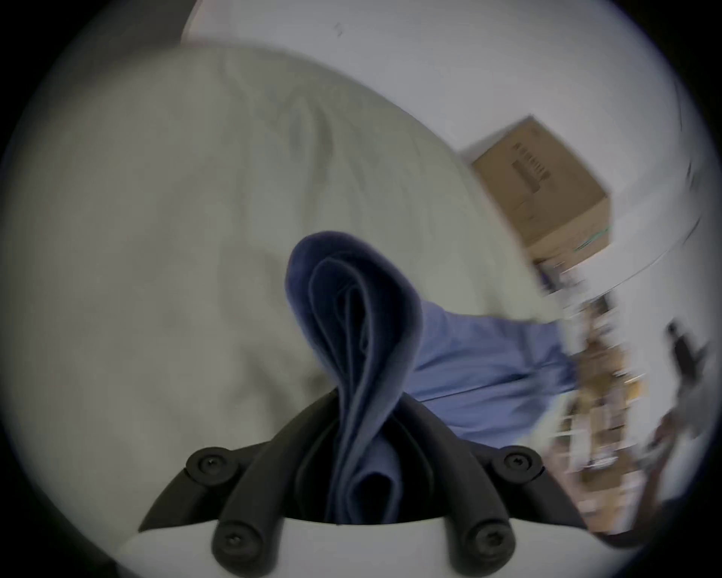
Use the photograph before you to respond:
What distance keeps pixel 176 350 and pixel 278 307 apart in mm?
67

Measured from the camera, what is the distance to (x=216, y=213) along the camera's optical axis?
12.1 centimetres

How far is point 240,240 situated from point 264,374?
8.7 centimetres

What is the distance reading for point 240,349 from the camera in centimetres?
10.5

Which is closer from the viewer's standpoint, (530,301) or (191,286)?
(191,286)

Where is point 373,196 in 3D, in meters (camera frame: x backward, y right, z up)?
(-0.228, 0.014, 0.106)

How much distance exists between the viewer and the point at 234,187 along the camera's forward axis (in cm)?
13.5

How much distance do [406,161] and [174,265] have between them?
38.6 cm

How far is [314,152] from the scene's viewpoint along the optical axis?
204mm

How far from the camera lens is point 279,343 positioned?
11.9 cm

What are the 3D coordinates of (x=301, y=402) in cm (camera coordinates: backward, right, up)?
(-11.1, -3.5, -6.6)

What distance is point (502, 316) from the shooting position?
306 millimetres

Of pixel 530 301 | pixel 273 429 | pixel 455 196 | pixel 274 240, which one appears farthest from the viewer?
pixel 530 301

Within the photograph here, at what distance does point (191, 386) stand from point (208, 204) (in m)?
0.12

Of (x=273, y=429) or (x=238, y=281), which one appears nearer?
(x=273, y=429)

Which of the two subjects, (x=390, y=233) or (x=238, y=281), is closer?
(x=238, y=281)

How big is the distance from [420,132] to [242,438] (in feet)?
2.84

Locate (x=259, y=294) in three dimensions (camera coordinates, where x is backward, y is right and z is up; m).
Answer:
(-0.122, -0.063, -0.003)

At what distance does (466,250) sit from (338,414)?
1.056ft

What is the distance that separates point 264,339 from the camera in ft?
0.38

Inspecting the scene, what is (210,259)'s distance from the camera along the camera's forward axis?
111 mm

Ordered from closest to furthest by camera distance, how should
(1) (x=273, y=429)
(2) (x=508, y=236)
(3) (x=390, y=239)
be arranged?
(1) (x=273, y=429) < (3) (x=390, y=239) < (2) (x=508, y=236)

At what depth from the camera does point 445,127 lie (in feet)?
2.58
